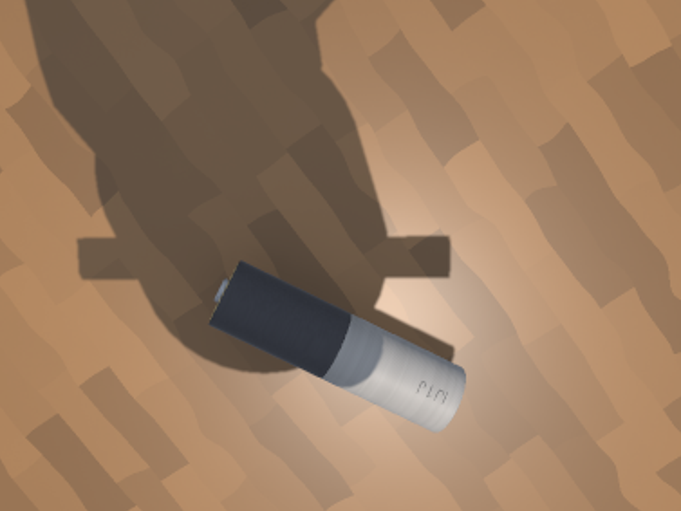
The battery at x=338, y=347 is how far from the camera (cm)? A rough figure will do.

16

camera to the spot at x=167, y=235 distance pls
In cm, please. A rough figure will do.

17

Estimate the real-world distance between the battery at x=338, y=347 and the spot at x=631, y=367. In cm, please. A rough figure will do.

8

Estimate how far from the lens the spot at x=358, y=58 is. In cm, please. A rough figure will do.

17

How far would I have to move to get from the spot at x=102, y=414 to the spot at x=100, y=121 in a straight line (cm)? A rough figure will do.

8

